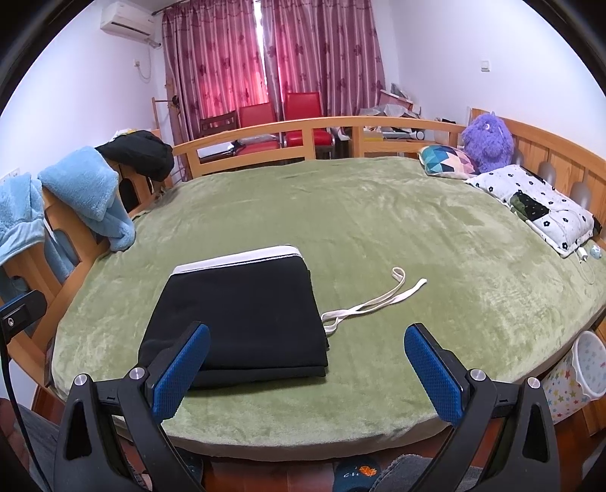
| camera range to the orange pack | not visible |
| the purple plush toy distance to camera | 34 inches |
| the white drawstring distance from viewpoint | 15 inches |
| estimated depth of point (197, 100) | 75 inches |
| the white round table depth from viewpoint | not in frame |
